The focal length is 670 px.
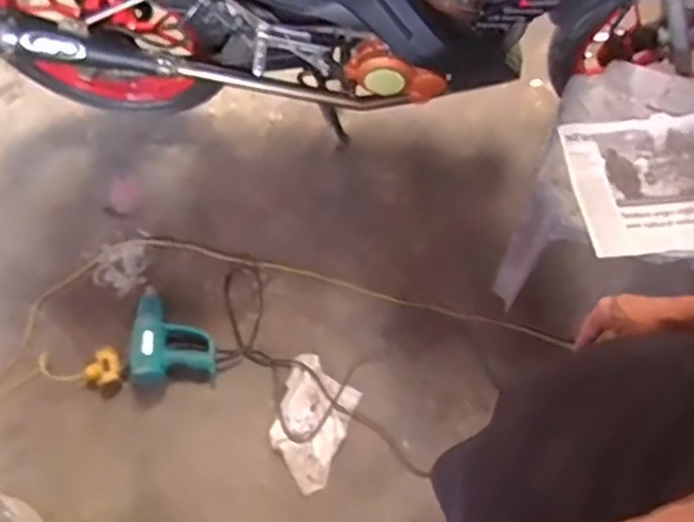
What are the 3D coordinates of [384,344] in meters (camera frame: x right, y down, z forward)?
(0.086, 0.192, 1.555)

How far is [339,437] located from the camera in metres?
1.433

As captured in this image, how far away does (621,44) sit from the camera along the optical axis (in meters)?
1.384

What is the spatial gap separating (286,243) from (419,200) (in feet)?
1.136

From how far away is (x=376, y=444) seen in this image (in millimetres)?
1422

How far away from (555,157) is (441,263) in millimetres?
506

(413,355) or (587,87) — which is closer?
(587,87)

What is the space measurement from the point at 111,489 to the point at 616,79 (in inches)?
51.87

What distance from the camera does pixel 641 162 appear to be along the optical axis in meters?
1.204

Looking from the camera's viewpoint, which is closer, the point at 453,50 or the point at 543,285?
the point at 453,50

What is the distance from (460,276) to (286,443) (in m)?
0.576

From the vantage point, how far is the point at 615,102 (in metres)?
1.240

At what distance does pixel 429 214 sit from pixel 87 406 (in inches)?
35.62

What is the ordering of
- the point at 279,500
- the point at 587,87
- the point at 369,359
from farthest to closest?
the point at 369,359 > the point at 279,500 > the point at 587,87

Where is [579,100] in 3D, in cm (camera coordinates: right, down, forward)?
(43.1, -29.7, 125.0)

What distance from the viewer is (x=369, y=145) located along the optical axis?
1726 mm

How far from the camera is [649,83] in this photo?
123.0 cm

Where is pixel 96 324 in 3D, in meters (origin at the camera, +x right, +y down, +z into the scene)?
(-0.584, 0.147, 1.567)

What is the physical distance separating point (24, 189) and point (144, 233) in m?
0.343

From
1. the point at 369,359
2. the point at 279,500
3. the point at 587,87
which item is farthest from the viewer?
the point at 369,359

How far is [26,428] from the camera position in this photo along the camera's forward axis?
1.504 meters

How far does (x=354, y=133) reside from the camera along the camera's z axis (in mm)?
1709
